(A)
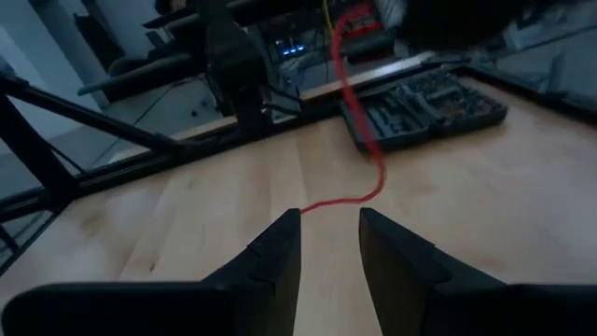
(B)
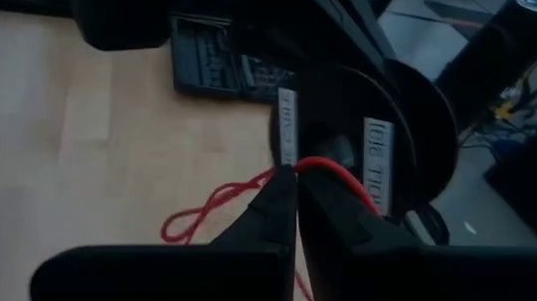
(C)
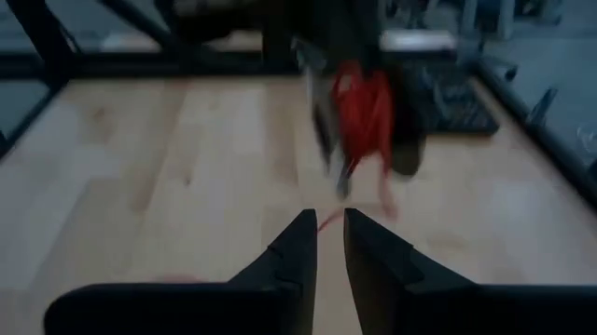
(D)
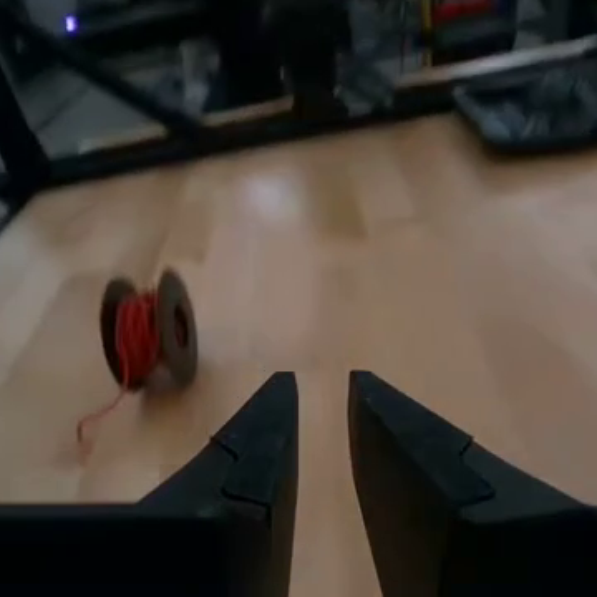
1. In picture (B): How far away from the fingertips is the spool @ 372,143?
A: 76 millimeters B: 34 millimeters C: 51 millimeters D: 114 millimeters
B
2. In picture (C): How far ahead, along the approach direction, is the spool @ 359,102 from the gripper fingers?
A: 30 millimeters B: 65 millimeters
B
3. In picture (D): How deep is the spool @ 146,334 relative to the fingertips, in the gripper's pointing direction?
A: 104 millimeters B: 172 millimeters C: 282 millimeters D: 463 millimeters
B
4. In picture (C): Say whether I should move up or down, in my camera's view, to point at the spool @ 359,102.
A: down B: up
B
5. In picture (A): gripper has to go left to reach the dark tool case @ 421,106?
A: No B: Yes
A
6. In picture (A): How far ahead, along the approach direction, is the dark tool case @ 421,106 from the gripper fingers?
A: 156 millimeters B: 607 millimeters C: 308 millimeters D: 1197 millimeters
C
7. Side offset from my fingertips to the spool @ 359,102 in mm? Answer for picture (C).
19 millimeters to the right
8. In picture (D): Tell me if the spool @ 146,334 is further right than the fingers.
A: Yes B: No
B
